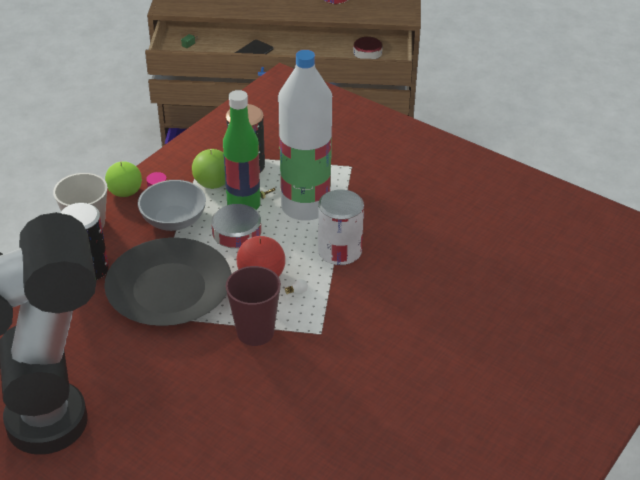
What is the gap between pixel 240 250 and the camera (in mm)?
1760

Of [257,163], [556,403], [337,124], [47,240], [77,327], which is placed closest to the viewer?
[47,240]

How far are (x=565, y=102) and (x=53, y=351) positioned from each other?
2673 mm

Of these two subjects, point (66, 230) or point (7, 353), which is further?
point (7, 353)

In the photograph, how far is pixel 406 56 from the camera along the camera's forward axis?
3.206 meters

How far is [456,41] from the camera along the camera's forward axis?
4.035 m

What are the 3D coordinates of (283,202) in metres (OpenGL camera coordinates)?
(-0.064, 0.066, -1.911)

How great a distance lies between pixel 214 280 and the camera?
5.840 feet

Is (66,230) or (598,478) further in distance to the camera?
(598,478)

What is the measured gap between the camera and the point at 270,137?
2089 millimetres

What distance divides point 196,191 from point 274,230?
0.157 metres

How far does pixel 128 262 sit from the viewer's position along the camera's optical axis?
1802 millimetres

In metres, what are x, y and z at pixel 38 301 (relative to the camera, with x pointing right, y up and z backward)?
(-0.349, -0.076, -1.351)

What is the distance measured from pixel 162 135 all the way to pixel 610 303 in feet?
6.634

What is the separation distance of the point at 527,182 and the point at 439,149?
182 millimetres

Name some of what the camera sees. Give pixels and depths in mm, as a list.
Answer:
- can (235, 225): 1844 mm
- bottle (304, 139): 1790 mm

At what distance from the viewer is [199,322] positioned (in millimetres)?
1724

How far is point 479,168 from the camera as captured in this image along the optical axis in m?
2.022
